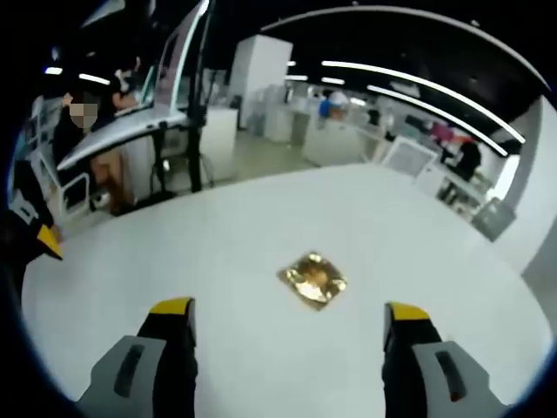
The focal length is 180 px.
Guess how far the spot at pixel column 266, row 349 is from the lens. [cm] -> roughly 13.0 cm
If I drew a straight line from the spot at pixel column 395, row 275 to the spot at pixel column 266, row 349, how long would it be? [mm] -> roughly 195 mm
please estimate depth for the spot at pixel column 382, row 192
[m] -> roughly 0.450 m
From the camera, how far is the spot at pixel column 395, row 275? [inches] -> roughly 8.7 in
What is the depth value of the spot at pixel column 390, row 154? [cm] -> roughly 113.2 cm
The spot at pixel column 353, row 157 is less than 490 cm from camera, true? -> yes
